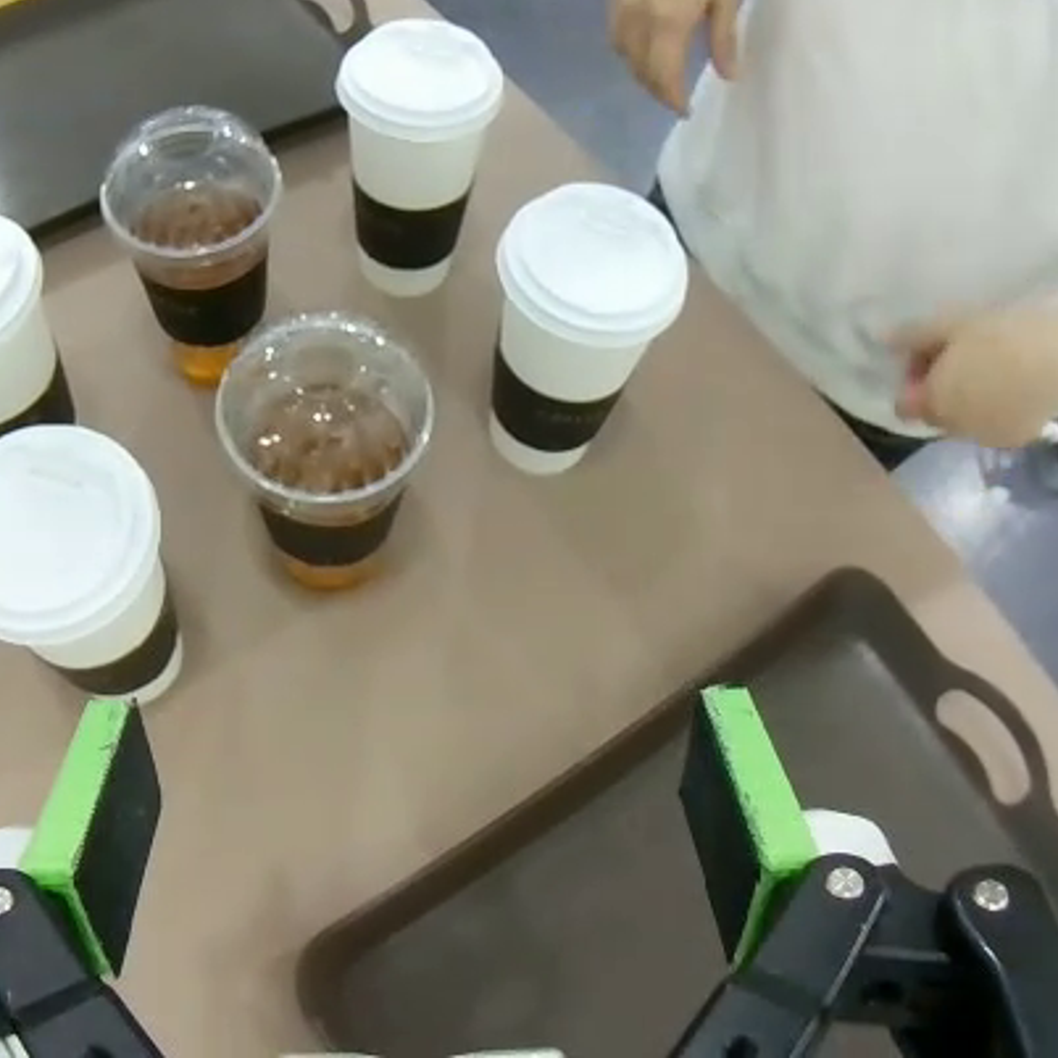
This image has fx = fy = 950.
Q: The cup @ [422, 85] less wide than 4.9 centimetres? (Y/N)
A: N.
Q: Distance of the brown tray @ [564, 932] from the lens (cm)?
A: 42.9 centimetres.
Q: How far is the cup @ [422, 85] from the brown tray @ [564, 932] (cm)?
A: 44.0 centimetres.
